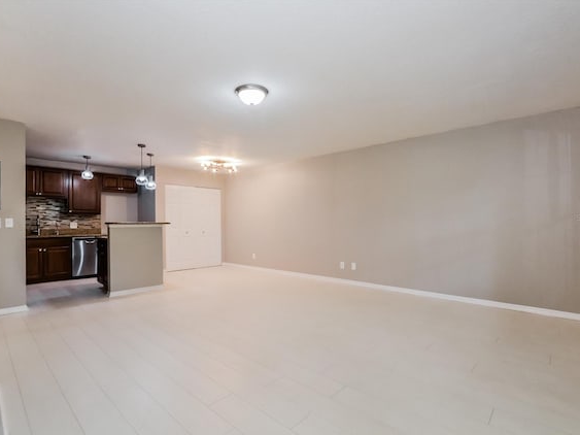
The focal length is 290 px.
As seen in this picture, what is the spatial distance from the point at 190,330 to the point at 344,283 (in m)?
3.26

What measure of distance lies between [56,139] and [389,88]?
201 inches

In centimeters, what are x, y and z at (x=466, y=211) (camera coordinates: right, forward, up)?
(258, 439, 8)

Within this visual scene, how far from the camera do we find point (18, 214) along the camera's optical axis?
389 centimetres

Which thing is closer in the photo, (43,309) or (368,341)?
(368,341)

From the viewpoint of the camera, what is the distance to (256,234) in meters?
7.35

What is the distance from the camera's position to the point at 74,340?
9.56 ft

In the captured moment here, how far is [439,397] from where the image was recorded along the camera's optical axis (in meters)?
2.03

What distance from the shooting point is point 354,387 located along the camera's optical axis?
2140 mm

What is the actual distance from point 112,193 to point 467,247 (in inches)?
298

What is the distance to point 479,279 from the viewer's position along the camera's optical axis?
4.26 meters

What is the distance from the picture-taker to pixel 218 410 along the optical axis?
73.3 inches

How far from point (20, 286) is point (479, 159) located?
6631 mm

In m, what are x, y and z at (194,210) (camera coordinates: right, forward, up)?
(-2.50, 7.61, 0.17)

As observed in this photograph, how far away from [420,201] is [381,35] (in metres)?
3.19

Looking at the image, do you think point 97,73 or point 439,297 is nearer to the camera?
point 97,73

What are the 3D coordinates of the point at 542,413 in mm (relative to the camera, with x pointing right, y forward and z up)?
(1575, 1879, -1227)

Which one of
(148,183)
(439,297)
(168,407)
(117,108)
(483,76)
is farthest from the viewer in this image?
(148,183)

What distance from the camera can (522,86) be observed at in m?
3.05

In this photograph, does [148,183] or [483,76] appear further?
[148,183]

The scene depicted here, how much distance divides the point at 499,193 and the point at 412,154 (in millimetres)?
1361

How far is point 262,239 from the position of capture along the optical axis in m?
7.19

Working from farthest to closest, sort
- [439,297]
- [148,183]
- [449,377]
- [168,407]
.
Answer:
[148,183]
[439,297]
[449,377]
[168,407]
